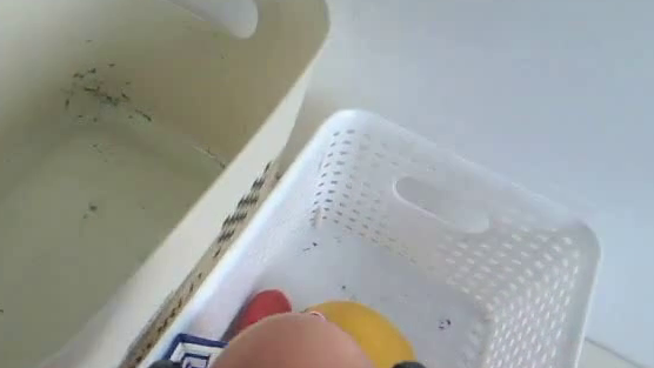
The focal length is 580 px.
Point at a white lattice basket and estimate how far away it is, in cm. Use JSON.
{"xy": [504, 279], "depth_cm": 32.1}
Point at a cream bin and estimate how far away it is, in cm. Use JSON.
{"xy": [28, 254], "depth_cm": 31.8}
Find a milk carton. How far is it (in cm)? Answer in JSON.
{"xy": [193, 355], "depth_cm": 20.4}
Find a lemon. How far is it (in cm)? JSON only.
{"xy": [367, 327], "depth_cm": 26.6}
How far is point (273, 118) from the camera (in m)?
0.212
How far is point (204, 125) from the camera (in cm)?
36.6
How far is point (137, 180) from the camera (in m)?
0.358
